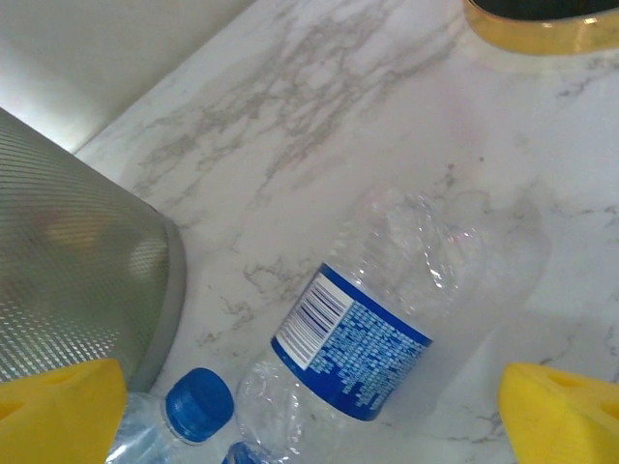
Moving the blue cap @ (198, 403) the greatest distance sideways to touch a side border, which border, right or left, would it touch?

right

With the photo rotated by two full turns, is the blue-capped bottle @ (397, 271) to the right or left of the blue cap @ (198, 403)?

right

